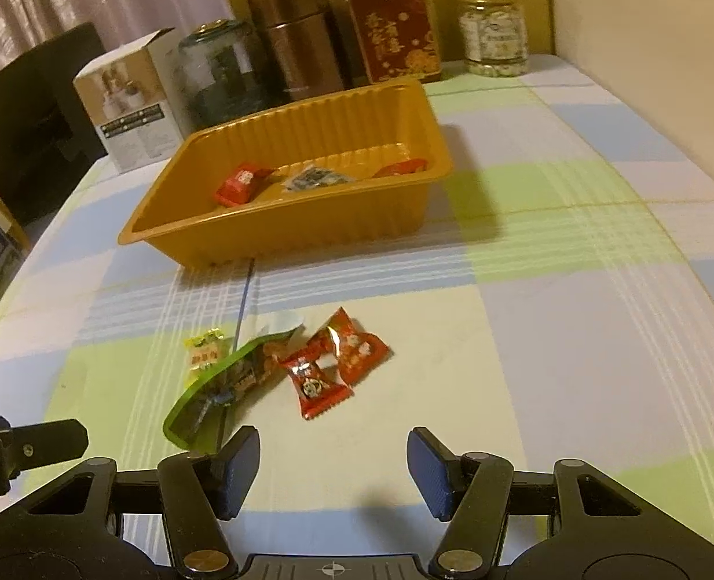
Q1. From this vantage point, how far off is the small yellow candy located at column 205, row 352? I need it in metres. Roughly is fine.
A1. Close to 0.28 metres.

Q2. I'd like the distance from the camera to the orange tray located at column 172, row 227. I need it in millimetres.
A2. The camera is 312 millimetres from the orange tray located at column 172, row 227.

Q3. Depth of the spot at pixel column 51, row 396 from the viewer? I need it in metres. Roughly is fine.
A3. I'd estimate 0.30 metres.

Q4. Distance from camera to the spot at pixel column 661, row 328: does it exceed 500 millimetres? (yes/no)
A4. no

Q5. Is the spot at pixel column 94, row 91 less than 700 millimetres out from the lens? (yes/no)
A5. yes

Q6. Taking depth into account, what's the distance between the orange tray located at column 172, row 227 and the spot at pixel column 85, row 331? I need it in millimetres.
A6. Just about 143 millimetres.

